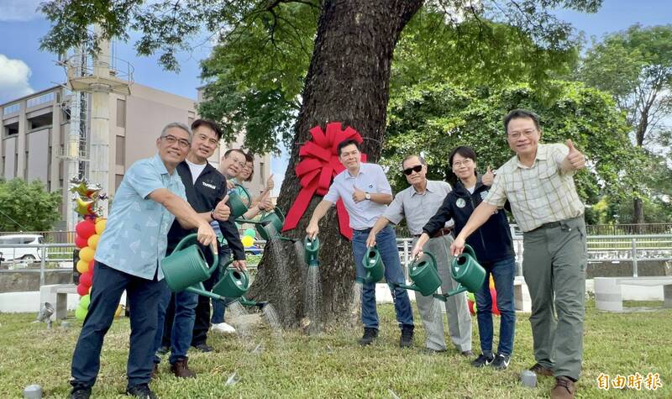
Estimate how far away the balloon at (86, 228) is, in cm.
657.4
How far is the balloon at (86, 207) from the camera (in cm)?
683.2
